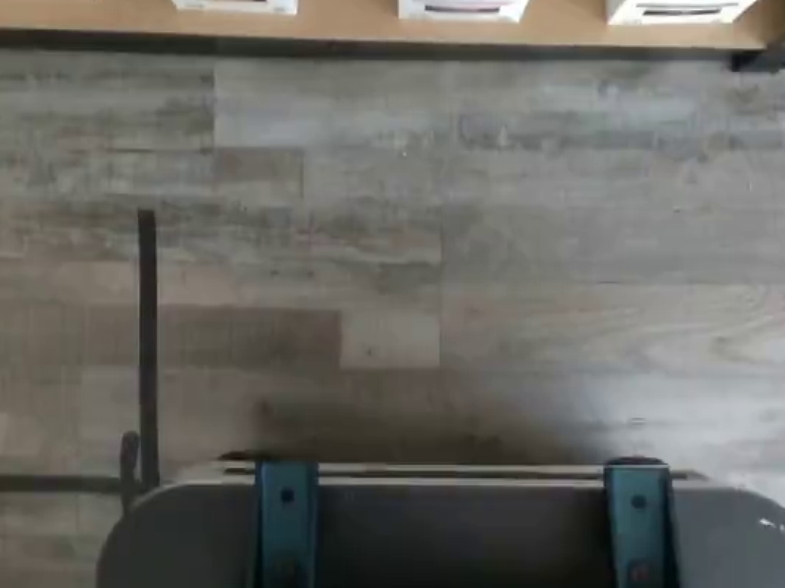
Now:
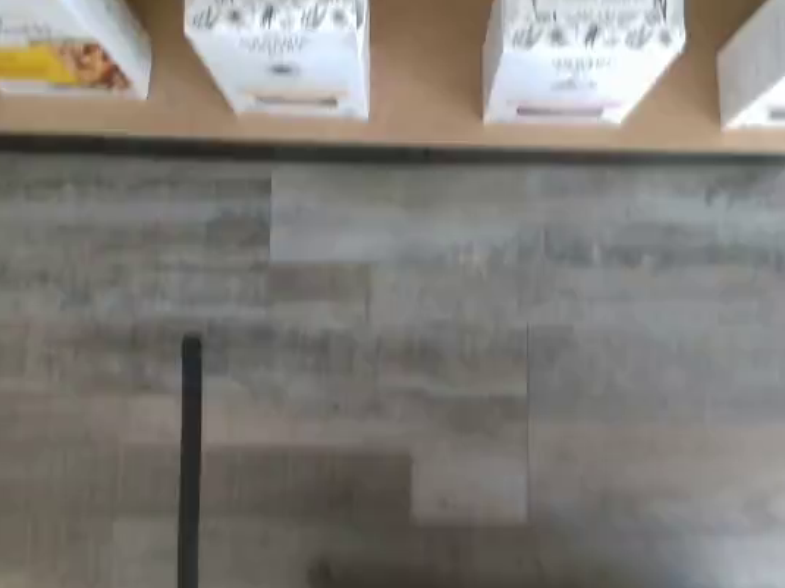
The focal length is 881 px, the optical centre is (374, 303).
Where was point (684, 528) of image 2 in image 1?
[570, 372]
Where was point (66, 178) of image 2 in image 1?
[29, 69]
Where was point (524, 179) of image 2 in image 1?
[440, 71]
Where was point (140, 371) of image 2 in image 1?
[101, 242]
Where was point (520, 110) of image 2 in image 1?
[427, 7]
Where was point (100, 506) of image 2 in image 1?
[71, 359]
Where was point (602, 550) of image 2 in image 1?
[500, 391]
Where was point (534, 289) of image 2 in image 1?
[447, 169]
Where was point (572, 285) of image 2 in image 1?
[481, 165]
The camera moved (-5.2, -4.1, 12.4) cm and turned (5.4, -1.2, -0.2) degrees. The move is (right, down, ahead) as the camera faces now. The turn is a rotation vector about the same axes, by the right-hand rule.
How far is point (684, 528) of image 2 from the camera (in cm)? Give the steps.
Same point in image 1: (570, 372)
Lens distortion: small
Corrected for the turn = (570, 372) rotated by (-5.4, 1.2, 0.2) degrees = (592, 458)
Shift in x = 592 - 684 = -92 px
Pixels from centre = 592 - 374 = 218 px
Depth = (focal length · move right - pixels from centre · move ahead) / shift = (881 · (-5.2) - 218 · 12.4) / (-92) = (-4581.2 - 2703.2) / (-92) = -7284.4 / (-92) = 79.2 cm
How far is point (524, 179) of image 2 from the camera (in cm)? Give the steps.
Same point in image 1: (440, 71)
Lens distortion: small
Corrected for the turn = (440, 71) rotated by (-5.4, 1.2, 0.2) degrees = (458, 158)
Shift in x = 458 - 524 = -66 px
Pixels from centre = 458 - 374 = 84 px
Depth = (focal length · move right - pixels from centre · move ahead) / shift = (881 · (-5.2) - 84 · 12.4) / (-66) = (-4581.2 - 1041.6) / (-66) = -5622.8 / (-66) = 85.2 cm
